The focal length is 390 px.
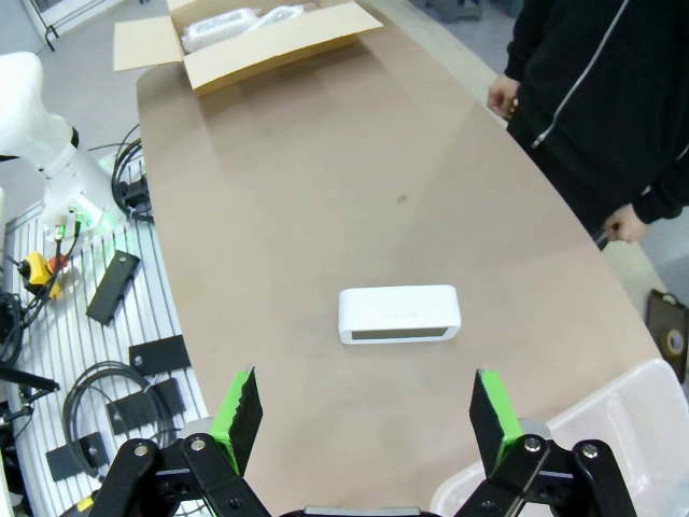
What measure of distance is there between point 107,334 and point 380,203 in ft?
1.825

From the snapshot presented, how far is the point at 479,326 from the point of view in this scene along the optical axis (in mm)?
476

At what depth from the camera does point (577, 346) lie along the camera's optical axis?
0.455m

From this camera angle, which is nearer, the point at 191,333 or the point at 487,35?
the point at 191,333

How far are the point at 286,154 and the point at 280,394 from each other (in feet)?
1.218

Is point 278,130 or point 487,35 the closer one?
point 278,130

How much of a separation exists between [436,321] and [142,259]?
0.589 m

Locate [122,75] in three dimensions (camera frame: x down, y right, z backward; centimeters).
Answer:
(-130.9, -152.3, -214.2)

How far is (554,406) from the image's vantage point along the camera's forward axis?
1.392 ft

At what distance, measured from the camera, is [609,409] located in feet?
1.362

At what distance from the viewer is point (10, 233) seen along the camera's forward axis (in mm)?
760

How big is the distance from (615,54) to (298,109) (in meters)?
0.546

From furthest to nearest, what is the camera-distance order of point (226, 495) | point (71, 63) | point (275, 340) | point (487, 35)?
point (71, 63) → point (487, 35) → point (275, 340) → point (226, 495)

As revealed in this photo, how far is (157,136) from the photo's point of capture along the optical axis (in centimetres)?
65.3

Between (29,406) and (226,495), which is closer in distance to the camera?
(226,495)

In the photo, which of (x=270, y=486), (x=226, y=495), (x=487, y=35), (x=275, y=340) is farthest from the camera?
(x=487, y=35)

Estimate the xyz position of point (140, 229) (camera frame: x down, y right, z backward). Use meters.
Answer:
(-0.078, -0.425, -0.735)

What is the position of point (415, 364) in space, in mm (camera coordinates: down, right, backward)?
(118, 85, -460)

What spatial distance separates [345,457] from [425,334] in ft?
0.564

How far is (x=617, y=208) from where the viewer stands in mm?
642

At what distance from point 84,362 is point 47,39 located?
13.104 feet

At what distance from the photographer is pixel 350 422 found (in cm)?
43.4

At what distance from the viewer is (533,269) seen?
0.506 metres
